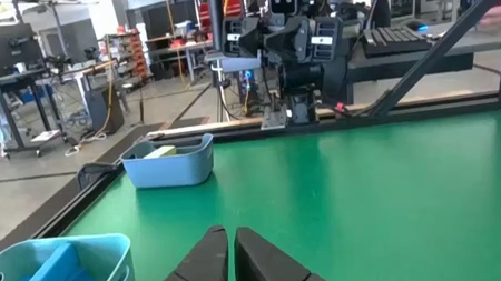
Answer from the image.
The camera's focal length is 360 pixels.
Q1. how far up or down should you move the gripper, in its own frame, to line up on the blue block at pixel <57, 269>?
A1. 14.2 cm down

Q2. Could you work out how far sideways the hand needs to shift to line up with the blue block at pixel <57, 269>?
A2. 14.4 cm left

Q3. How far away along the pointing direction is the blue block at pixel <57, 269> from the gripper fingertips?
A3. 19.4 cm

